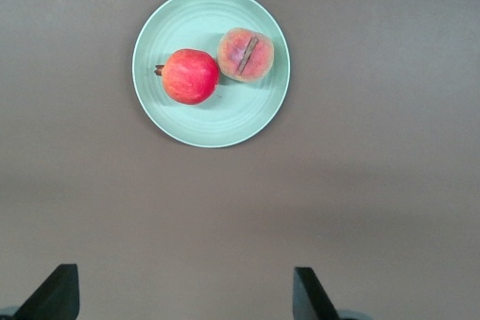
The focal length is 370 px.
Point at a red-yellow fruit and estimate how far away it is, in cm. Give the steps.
Location: (245, 51)
Edge pixels: (218, 47), (272, 63)
Apparent span = √((272 − 218)² + (63 − 47)²) = 56 px
Actual span ≈ 7.4 cm
Depth = focal length × actual span ÷ apparent span = 370 × 7.4 ÷ 56 = 48.9 cm
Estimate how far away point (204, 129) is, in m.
0.55
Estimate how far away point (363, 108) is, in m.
0.55
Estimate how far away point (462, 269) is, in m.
0.59
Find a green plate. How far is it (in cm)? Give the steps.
Location: (195, 18)
Edge pixels: (132, 67), (289, 67)
Apparent span = 289 − 132 = 157 px
Actual span ≈ 22.5 cm
Depth = focal length × actual span ÷ apparent span = 370 × 22.5 ÷ 157 = 53.0 cm
